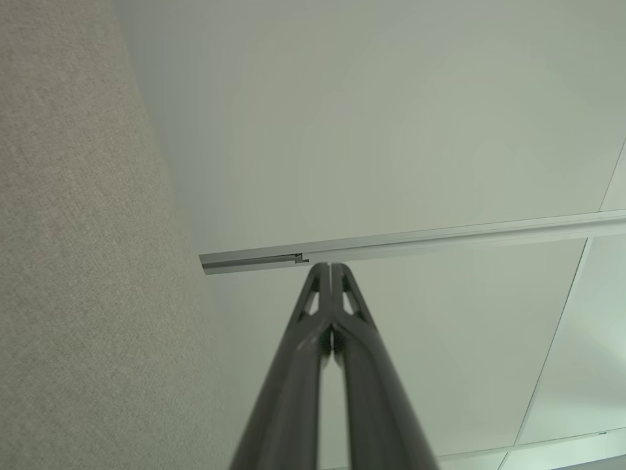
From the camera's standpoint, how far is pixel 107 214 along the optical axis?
246 millimetres

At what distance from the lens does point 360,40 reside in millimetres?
462

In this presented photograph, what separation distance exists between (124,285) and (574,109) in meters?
0.66

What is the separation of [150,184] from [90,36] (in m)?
0.13

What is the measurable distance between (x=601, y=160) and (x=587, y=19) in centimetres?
23.9

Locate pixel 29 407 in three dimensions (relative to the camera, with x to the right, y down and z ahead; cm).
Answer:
(-14.5, 8.8, 16.6)

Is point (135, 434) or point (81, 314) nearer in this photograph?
point (81, 314)

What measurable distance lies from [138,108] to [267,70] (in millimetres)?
248

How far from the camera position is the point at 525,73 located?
1.512 ft

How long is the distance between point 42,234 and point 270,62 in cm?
41.3

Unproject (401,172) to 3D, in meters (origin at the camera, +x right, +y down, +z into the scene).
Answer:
(0.158, -0.111, 0.562)

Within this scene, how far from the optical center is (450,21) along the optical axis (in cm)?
44.2

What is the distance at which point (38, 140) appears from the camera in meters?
0.19

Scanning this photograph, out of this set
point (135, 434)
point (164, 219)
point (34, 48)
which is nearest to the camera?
point (34, 48)

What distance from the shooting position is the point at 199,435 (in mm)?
359

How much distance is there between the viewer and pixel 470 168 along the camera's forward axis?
54.3cm

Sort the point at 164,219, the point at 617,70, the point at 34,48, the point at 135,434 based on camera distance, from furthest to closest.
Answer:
1. the point at 617,70
2. the point at 164,219
3. the point at 135,434
4. the point at 34,48

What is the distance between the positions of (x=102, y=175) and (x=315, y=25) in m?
0.38

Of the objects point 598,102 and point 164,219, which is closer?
point 164,219

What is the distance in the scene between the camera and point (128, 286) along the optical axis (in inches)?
10.18

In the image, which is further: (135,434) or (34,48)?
(135,434)

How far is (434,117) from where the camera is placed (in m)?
0.51

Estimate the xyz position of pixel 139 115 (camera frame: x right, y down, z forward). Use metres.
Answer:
(-0.166, -0.114, 0.310)
